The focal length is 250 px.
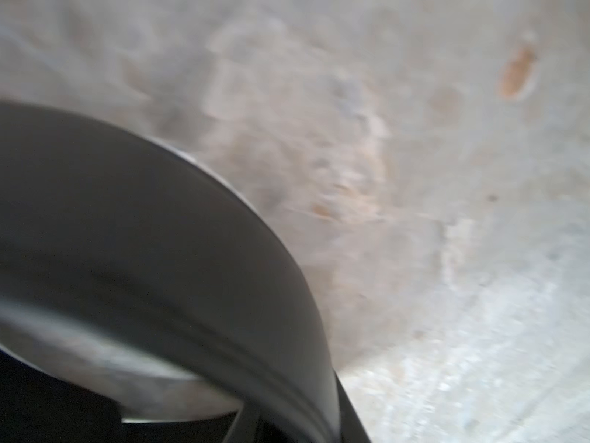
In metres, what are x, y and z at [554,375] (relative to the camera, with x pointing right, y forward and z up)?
(0.118, 0.109, -0.065)

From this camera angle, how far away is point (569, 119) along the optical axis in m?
0.06

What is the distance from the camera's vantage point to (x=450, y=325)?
0.09m

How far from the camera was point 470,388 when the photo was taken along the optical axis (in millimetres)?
109

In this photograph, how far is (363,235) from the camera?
0.07m

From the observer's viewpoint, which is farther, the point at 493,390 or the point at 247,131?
the point at 493,390

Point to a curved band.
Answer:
(142, 230)

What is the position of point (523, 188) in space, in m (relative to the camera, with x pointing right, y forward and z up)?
(0.065, 0.071, 0.009)

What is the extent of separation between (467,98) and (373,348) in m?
0.08

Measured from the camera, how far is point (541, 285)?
0.09 metres

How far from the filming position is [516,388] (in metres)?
0.11

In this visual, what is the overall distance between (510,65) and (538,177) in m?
0.03

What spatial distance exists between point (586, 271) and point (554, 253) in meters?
0.02

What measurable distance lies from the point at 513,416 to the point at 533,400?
13 mm

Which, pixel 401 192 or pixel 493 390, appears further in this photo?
pixel 493 390

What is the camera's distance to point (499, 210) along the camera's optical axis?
73 millimetres

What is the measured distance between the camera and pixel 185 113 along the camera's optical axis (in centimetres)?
5.8

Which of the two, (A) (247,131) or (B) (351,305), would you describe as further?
(B) (351,305)
